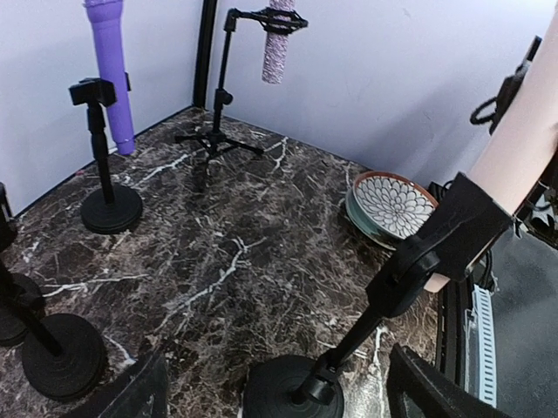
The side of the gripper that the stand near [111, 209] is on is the left.
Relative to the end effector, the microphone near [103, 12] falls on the left.
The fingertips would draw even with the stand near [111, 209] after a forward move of 335mm.
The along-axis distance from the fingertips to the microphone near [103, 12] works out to 236mm.
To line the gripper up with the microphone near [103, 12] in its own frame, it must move 184mm up.
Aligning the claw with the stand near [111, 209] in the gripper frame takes 264mm left and 89mm down.
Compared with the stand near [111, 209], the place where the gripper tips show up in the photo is lower.
